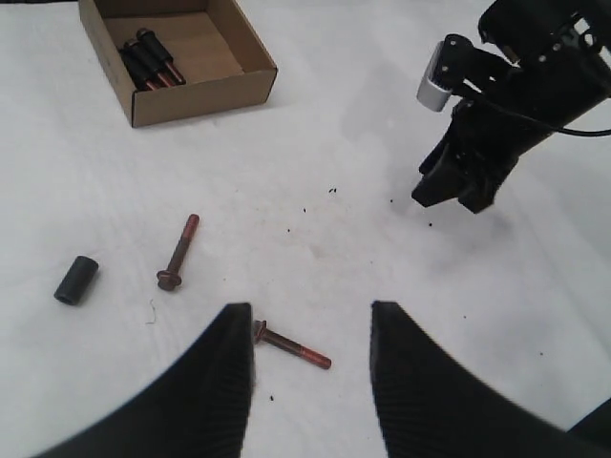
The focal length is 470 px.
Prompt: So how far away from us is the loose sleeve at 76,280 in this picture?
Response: It's 35.3 centimetres away.

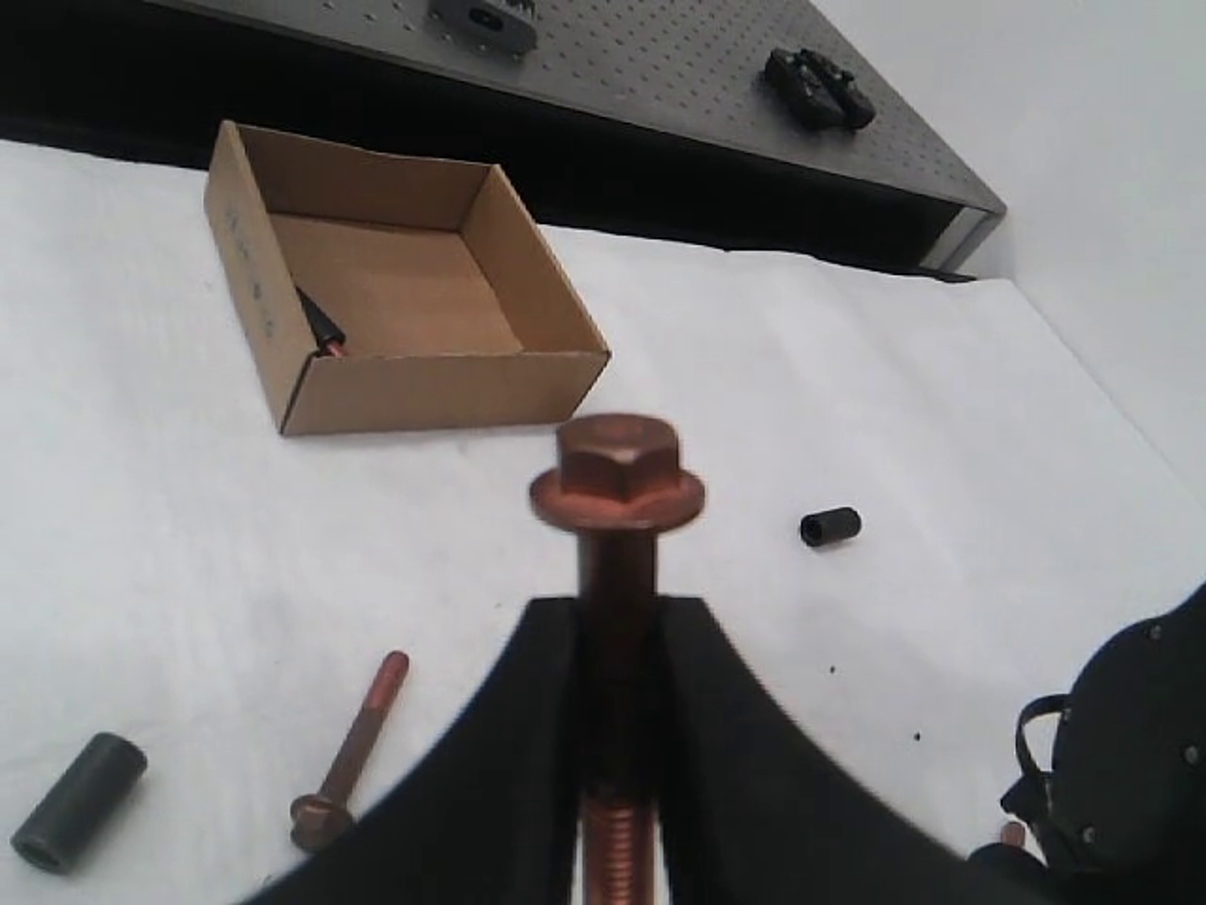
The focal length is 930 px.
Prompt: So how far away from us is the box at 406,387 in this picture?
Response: It's 39.9 centimetres away.

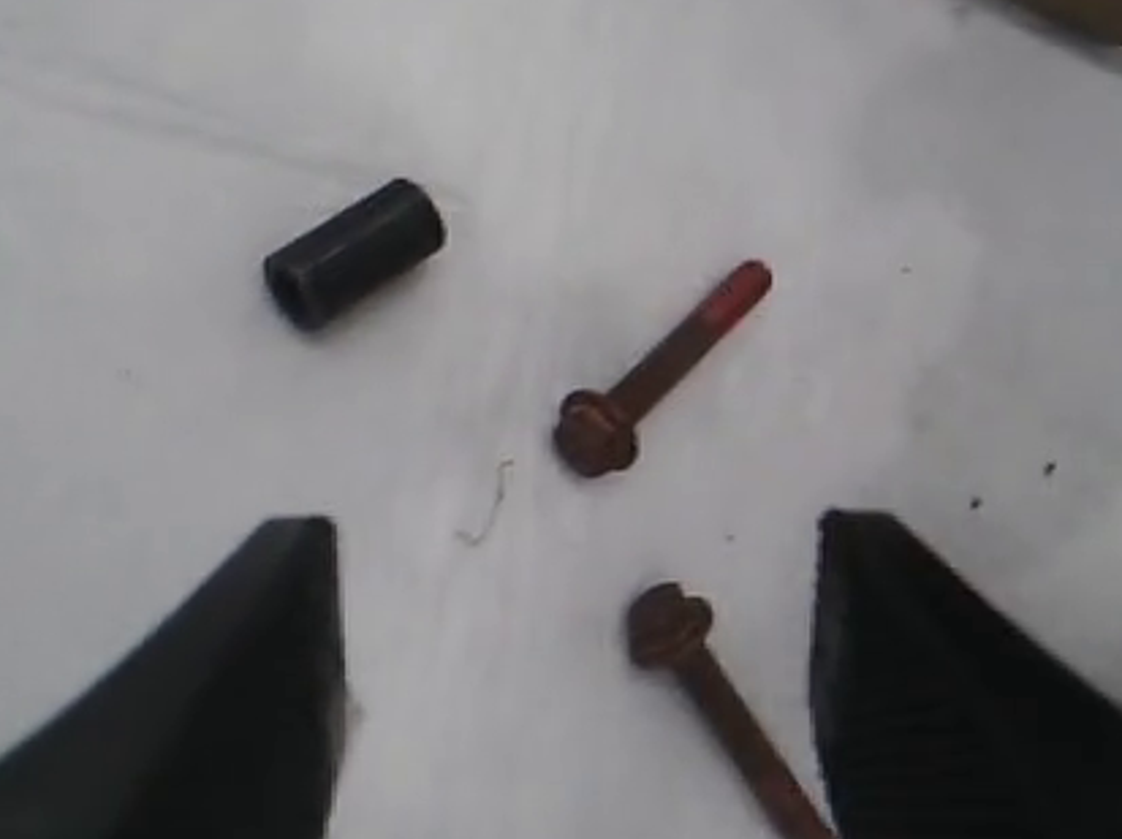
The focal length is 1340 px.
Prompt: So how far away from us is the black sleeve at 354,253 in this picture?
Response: It's 26.6 centimetres away.

